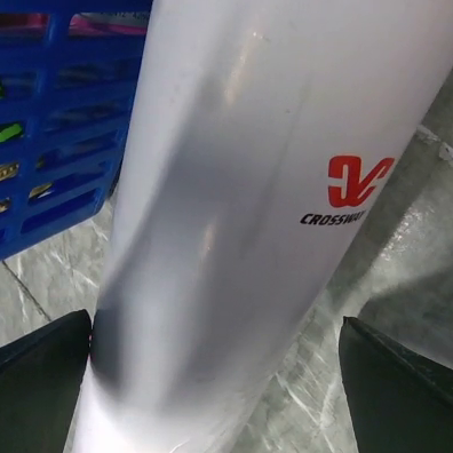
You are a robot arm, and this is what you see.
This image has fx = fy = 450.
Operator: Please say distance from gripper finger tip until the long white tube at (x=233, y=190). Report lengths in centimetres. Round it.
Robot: The gap is 7cm.
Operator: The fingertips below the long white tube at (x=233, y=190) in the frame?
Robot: Yes.
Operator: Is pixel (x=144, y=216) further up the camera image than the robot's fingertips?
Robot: Yes.
